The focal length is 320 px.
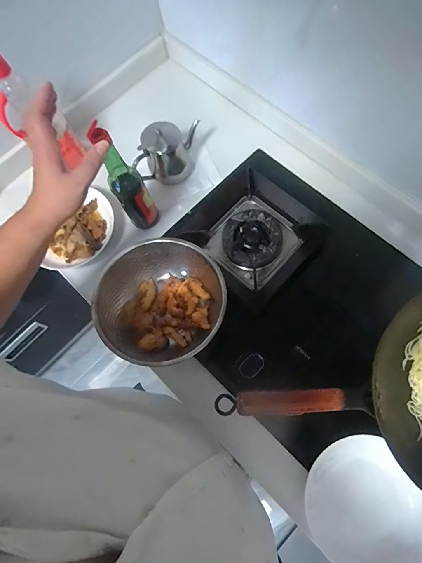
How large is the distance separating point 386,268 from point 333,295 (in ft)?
0.428

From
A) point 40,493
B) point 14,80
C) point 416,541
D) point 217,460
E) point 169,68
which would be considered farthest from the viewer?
point 169,68

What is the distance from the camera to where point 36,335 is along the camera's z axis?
121.9 centimetres

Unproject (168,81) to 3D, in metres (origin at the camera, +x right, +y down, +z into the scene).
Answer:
(-0.113, -0.545, 0.944)

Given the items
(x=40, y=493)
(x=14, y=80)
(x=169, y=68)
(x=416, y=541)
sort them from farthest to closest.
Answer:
(x=169, y=68) → (x=14, y=80) → (x=416, y=541) → (x=40, y=493)

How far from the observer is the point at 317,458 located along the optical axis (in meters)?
0.508

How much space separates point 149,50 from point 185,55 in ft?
0.307

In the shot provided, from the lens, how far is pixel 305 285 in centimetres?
75.2

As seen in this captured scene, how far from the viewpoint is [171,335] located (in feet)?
2.091

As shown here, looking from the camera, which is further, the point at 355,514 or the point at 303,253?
the point at 303,253

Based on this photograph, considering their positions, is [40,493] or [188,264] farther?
[188,264]

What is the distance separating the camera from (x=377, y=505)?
0.490 m

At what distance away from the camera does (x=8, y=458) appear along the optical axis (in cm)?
20.4

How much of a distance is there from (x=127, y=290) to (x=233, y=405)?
0.359 metres

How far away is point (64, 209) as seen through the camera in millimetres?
440

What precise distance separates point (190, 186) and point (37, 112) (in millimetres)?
395

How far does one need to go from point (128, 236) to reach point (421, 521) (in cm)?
76.4

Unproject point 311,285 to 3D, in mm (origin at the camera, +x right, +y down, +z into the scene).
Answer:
(239, 10, 752)

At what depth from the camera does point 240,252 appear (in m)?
0.665

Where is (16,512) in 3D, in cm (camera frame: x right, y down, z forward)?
(-11.1, 13.4, 18.5)

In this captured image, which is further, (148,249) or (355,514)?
(148,249)

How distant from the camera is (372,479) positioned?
50.7 cm

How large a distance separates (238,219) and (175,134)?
226 millimetres
